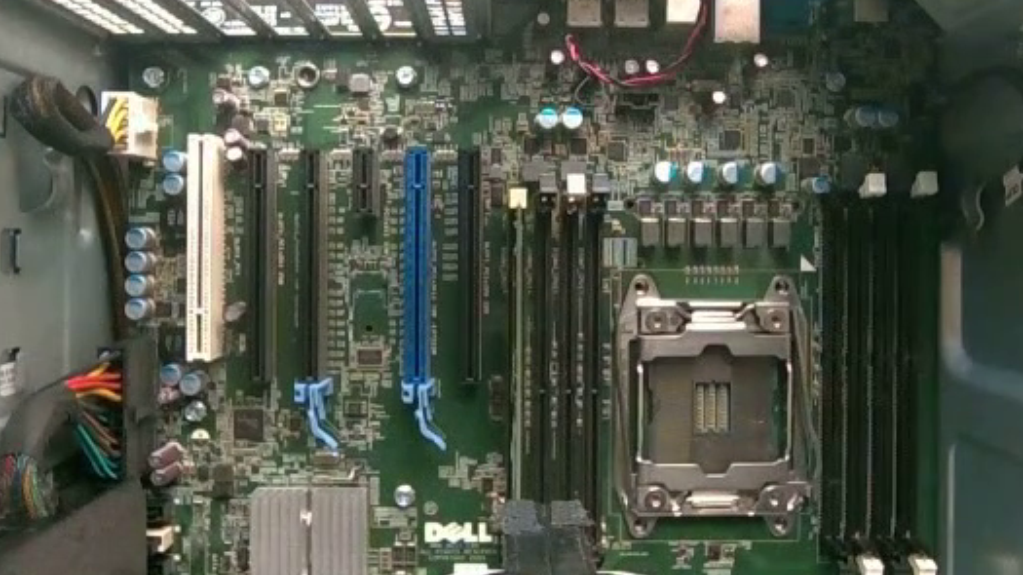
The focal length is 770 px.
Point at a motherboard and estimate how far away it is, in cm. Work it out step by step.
Location: (451, 283)
Opposite edges: (147, 326), (932, 326)
Size in the image = 932 − 147 = 785 px
Real size ≈ 31.3 cm
Depth = focal length × real size ÷ size in the image = 770 × 31.3 ÷ 785 = 30.7 cm
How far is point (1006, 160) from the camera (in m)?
0.27
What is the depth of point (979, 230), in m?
0.29
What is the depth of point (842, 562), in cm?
29.1
